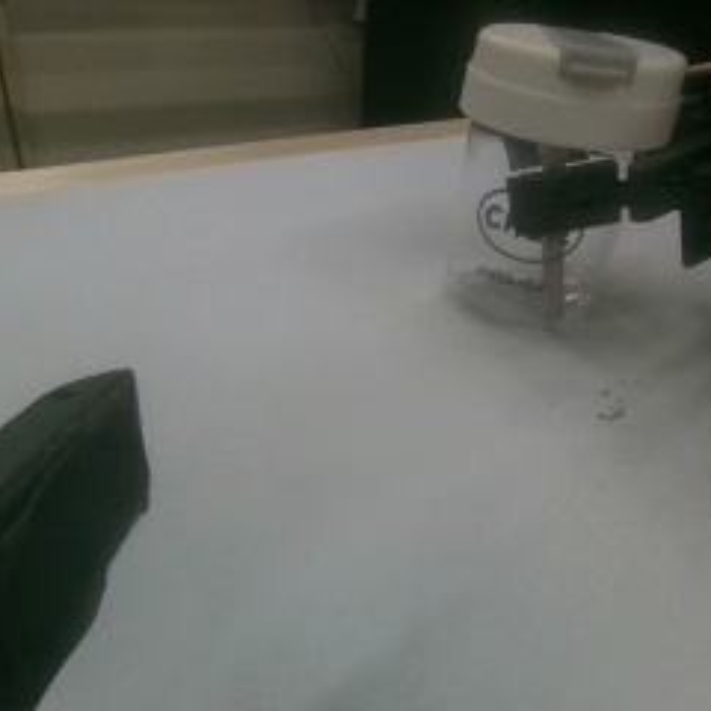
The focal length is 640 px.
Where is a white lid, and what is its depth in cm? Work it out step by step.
Position in the image: (567, 87)
Opposite edges: (467, 73), (675, 103)
Apparent size = sqrt((675 - 467)**2 + (103 - 73)**2) = 210 px
Real size ~ 7.5 cm
Distance = focal length * real size / apparent size = 640 * 7.5 / 210 = 22.9 cm
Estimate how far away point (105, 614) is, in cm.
15.4
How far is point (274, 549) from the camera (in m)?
0.176
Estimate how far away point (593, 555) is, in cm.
18.5
